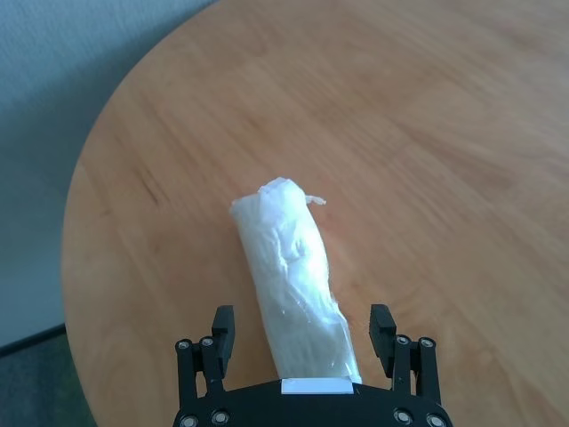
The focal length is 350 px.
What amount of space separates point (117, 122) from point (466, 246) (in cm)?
29.9

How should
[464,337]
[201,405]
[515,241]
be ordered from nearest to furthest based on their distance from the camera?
[201,405]
[464,337]
[515,241]

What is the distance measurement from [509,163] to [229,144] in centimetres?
21.8

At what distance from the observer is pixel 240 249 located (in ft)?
0.79

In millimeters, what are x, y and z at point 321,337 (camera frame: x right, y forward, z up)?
(20, 173, -60)

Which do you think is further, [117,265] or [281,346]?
[117,265]

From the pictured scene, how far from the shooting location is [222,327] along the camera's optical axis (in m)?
0.15

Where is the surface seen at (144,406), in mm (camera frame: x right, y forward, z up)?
(-78, 198, -108)

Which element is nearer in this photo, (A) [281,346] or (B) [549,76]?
(A) [281,346]

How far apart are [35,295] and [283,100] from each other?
757 millimetres

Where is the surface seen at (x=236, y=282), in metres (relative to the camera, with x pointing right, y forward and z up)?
(-0.029, 0.230, -0.043)

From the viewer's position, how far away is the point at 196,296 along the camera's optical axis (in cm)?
22.7

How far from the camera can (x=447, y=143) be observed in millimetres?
274

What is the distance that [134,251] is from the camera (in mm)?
246

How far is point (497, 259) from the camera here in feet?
0.74

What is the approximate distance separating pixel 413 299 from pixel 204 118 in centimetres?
22.1

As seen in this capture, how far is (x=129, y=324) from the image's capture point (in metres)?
0.22

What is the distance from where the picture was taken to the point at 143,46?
16.49 inches

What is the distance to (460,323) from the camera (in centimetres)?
20.9

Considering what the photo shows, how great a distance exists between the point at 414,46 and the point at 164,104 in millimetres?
242

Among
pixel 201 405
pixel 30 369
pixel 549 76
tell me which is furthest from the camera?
pixel 30 369

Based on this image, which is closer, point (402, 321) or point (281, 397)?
point (281, 397)

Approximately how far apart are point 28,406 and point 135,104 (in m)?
0.98
